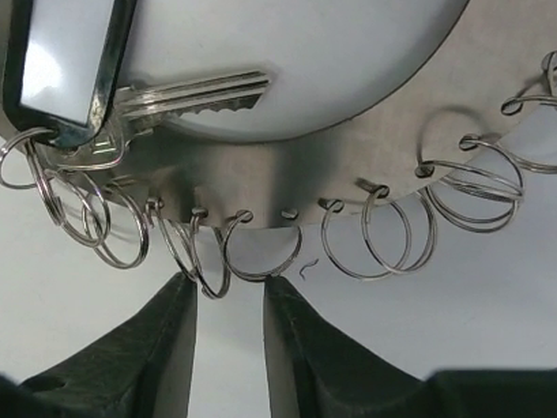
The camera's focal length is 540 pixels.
(1) Given the spot at (x=226, y=134) and the spot at (x=139, y=402), return the one farther from the camera.
Solution: spot at (x=226, y=134)
(2) does the spot at (x=131, y=189) sit further than 10 cm away from the lens
Answer yes or no.
Solution: yes
(3) For this photo, is the spot at (x=132, y=356) or the spot at (x=162, y=274) closer to the camera?
Solution: spot at (x=132, y=356)
(4) Need depth of the spot at (x=450, y=22) from the camera. Answer in centimeters.
Solution: 10.7
